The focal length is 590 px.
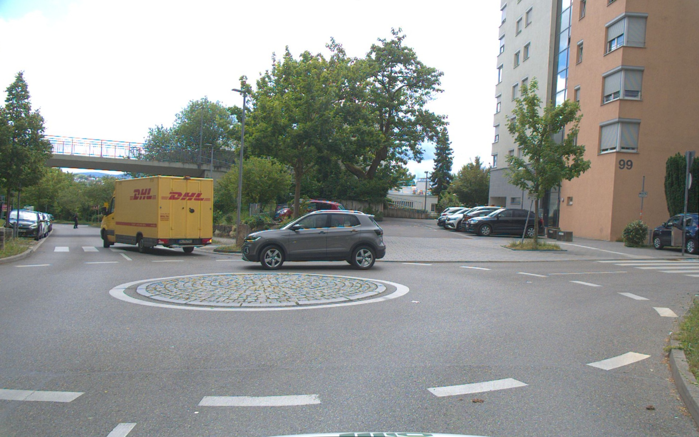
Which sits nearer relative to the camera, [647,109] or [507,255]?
[507,255]

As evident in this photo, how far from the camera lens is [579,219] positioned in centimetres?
3678

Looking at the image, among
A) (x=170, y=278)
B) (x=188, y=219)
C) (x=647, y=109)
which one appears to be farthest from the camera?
(x=647, y=109)

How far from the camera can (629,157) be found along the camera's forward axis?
32173 mm

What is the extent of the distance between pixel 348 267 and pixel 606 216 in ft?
70.8

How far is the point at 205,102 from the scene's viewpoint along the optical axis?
57472 millimetres

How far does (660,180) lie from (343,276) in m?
25.1

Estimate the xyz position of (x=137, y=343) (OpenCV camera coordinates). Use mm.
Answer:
(-2497, 1404, 6749)

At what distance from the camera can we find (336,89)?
3105 cm

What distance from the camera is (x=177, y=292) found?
10.7 meters

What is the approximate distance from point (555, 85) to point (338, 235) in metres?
32.7

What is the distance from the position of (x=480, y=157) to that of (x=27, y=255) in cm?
5103

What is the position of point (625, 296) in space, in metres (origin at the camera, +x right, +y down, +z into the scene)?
(5.32, 1.52, 11.55)

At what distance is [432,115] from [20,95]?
34363mm

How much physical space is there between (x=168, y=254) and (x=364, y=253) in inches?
336

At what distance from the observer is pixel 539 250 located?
2324 cm

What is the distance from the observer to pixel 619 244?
27733mm

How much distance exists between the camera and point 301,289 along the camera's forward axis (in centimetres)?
1116

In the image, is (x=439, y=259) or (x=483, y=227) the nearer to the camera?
(x=439, y=259)

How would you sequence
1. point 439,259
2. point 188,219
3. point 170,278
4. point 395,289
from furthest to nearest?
point 188,219 → point 439,259 → point 170,278 → point 395,289

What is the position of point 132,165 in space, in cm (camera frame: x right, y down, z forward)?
(-1710, -359, 4506)

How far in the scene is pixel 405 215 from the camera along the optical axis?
57099 millimetres
